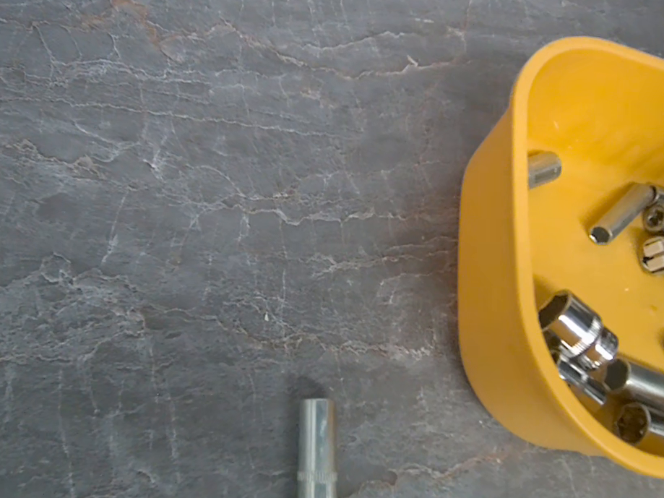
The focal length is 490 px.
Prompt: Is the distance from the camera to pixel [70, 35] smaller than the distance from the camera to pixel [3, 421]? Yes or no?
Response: No

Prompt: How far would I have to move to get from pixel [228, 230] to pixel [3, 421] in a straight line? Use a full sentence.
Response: Measured in 3D, the distance from pixel [228, 230] to pixel [3, 421] is 10.5 cm.

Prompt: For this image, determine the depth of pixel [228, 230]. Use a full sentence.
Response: In camera coordinates, pixel [228, 230] has a depth of 21.0 cm.

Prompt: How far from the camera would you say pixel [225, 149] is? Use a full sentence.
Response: In this image, the depth of pixel [225, 149] is roughly 22.3 cm.

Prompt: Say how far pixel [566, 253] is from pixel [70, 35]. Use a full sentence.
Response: The real-world distance between pixel [566, 253] and pixel [70, 35] is approximately 25.9 cm.

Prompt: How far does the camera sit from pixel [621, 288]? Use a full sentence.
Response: Measured from the camera, pixel [621, 288] is 25.5 cm away.

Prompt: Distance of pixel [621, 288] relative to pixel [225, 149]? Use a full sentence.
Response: Measured point to point, pixel [225, 149] and pixel [621, 288] are 20.9 cm apart.

